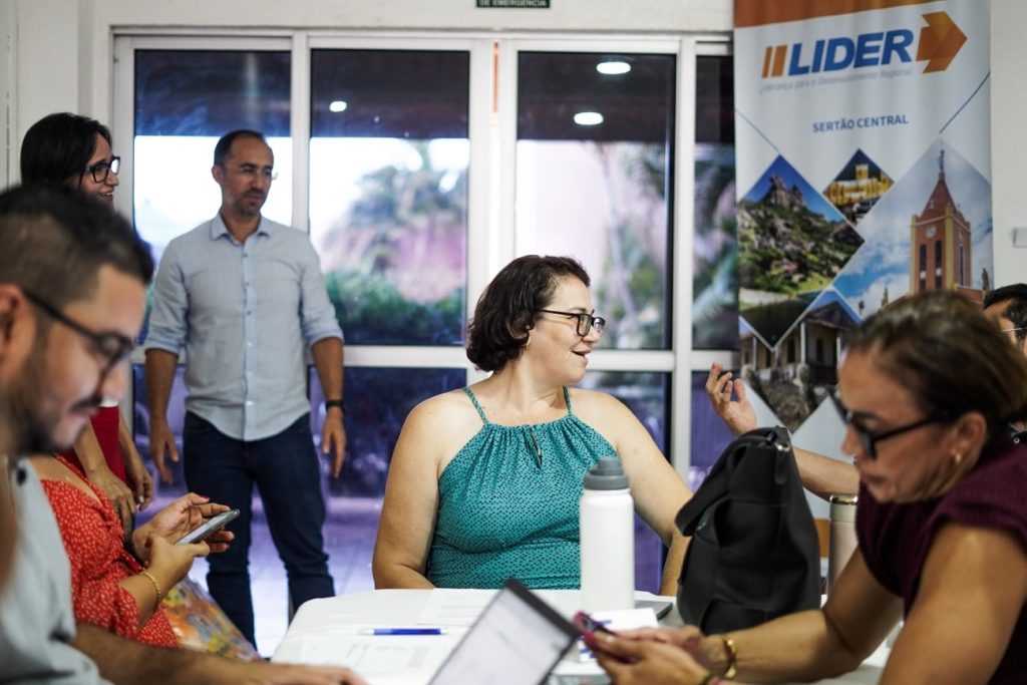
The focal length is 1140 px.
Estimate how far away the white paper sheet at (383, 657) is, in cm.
164.1
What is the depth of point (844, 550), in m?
1.78
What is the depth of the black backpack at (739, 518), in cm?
167.3
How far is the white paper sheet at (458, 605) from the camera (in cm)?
189.5
